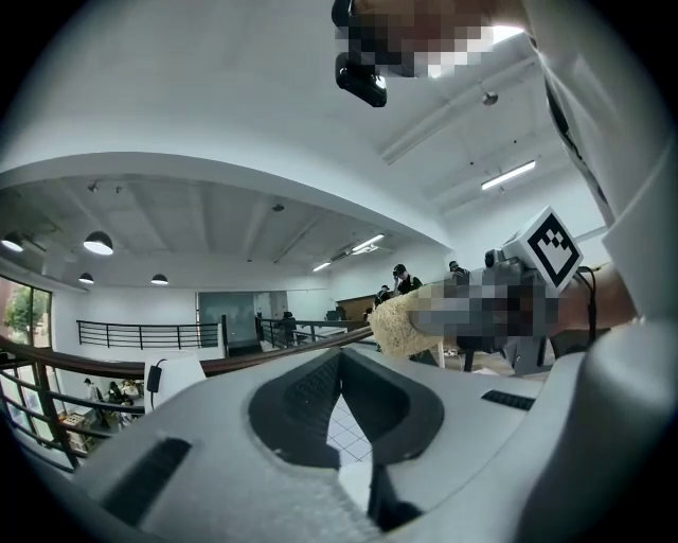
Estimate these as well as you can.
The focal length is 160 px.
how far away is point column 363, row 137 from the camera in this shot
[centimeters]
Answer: 205.6 cm
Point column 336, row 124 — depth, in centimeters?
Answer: 169.0 cm
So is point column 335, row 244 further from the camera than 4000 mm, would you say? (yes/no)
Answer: yes
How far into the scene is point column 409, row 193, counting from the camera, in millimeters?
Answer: 2551 mm
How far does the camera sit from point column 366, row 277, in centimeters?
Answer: 565.7 cm
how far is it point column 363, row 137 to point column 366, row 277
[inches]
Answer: 169.6 in
